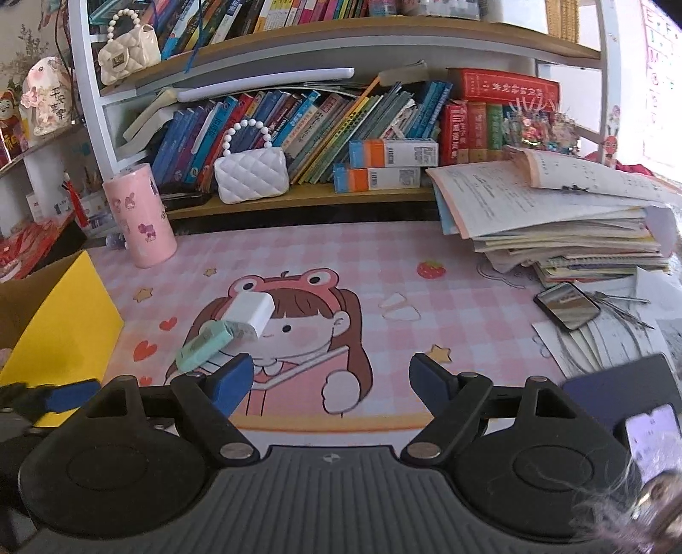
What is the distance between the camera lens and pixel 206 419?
6.6 centimetres

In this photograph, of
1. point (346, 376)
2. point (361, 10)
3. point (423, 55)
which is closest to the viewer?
point (346, 376)

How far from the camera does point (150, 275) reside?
1.519ft

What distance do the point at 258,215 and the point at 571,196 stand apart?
1.705 feet

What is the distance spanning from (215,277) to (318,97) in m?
0.354

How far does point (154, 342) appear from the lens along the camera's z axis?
33.6cm

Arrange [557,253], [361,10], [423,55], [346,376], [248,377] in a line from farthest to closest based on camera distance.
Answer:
[423,55], [361,10], [557,253], [346,376], [248,377]

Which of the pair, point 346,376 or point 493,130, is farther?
point 493,130

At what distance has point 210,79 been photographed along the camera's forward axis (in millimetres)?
511

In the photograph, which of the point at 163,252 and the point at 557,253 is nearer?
the point at 557,253

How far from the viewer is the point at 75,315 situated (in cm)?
26.3

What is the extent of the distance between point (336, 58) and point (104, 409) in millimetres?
651

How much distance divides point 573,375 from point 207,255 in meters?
0.520

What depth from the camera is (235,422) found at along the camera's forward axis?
247mm

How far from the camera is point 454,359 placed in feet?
0.905

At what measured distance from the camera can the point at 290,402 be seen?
0.859 ft

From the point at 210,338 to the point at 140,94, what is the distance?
60.3 cm

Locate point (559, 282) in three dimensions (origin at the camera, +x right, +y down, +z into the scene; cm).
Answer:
(28.9, -0.1, 32.4)

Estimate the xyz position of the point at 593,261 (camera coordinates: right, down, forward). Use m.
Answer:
(0.332, -0.026, 0.296)

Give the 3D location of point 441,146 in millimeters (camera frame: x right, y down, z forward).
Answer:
(200, -242, 505)

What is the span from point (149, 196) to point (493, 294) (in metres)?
0.512

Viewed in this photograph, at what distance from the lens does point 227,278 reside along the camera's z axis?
0.426 meters

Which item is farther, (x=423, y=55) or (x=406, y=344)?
(x=423, y=55)
